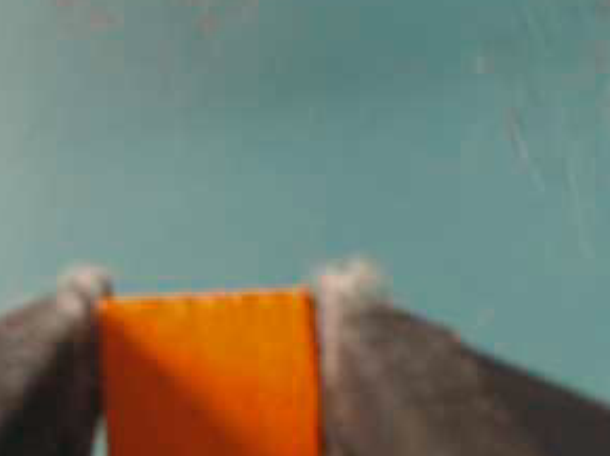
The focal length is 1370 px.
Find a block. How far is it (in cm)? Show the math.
Position in the image: (209, 404)
Edges: (103, 408), (320, 399)
Size in pixels = sqrt((320 - 103)^2 + (408 - 399)^2) = 217 px
Actual size: about 2.4 cm
Distance = focal length * actual size / size in pixels = 1370 * 2.4 / 217 = 15.2 cm
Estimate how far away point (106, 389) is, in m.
0.151
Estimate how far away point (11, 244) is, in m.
0.319
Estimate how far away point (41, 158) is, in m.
0.320
